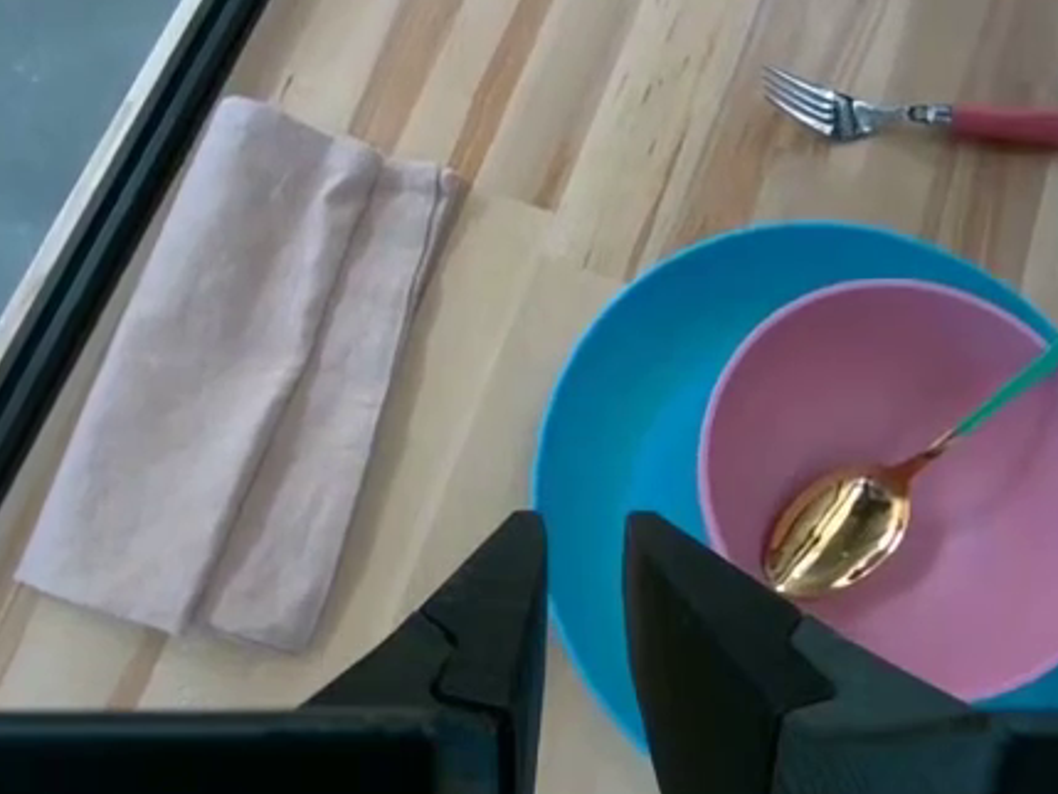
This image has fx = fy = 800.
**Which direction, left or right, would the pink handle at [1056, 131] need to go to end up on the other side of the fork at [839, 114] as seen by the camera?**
Left

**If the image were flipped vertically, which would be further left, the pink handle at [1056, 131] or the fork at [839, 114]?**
The fork

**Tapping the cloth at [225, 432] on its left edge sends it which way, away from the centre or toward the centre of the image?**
Toward the centre

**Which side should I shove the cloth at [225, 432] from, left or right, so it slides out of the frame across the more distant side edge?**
Left

